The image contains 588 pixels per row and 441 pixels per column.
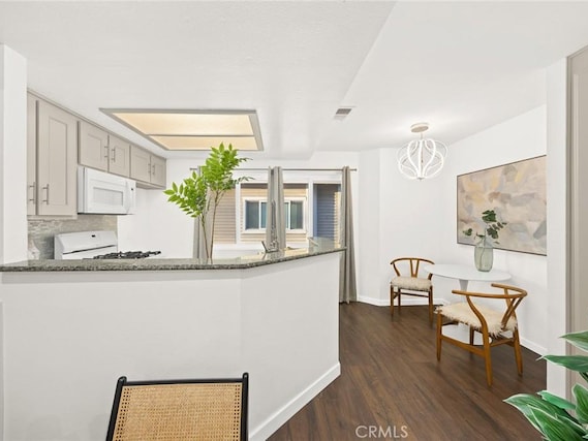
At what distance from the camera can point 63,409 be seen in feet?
4.60

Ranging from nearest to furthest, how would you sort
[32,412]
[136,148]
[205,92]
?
[32,412] < [205,92] < [136,148]

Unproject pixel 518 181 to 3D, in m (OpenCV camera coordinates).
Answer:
(2.36, -0.41, 3.01)

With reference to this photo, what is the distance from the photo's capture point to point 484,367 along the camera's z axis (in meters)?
2.56

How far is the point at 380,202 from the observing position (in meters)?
4.33

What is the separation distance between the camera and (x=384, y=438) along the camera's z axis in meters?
1.73

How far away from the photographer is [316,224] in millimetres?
4724

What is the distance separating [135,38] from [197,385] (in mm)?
1690

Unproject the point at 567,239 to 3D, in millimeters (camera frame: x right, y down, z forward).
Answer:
(1843, 125, 1935)

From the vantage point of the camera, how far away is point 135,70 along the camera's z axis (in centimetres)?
171

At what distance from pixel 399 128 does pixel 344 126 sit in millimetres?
668

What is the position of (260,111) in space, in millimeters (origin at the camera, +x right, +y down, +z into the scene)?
(-281, -918, 2327)

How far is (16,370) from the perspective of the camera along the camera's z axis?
1.39 metres

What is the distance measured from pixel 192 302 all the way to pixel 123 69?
58.3 inches

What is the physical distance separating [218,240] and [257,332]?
3.16 m

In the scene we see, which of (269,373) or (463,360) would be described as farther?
(463,360)

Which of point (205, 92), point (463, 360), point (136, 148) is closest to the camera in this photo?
point (205, 92)

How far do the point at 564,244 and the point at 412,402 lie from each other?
1.52 m

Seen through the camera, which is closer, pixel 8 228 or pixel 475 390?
pixel 8 228

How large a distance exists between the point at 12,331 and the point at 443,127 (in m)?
4.13

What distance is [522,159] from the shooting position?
2982 millimetres

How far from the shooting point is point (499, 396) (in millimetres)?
2148

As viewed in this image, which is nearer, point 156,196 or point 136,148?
point 136,148
